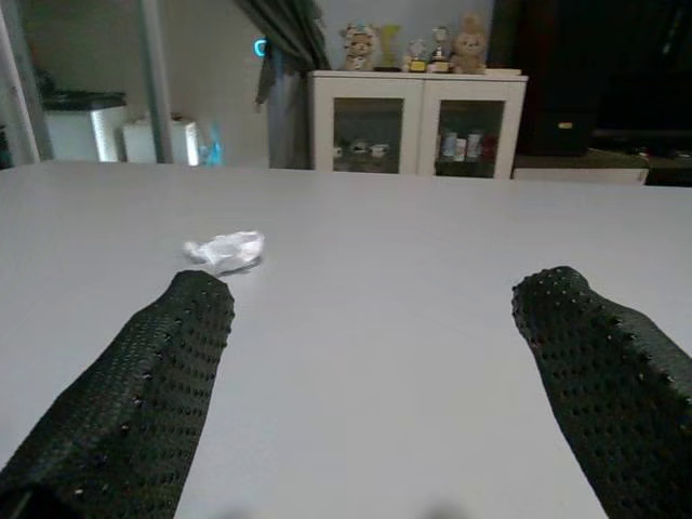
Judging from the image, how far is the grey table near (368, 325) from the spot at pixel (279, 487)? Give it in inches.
Straight line: 5.2 inches.

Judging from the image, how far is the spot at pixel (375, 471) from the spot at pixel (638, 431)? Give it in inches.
Straight line: 5.6 inches.

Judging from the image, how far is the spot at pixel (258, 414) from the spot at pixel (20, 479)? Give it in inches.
Straight line: 6.9 inches.

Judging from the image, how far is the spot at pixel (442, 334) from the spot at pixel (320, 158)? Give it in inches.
Straight line: 41.8 inches.

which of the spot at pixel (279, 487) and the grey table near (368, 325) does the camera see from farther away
That would be the grey table near (368, 325).

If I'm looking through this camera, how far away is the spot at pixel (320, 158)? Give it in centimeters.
It's roughly 128.4 centimeters from the lens.

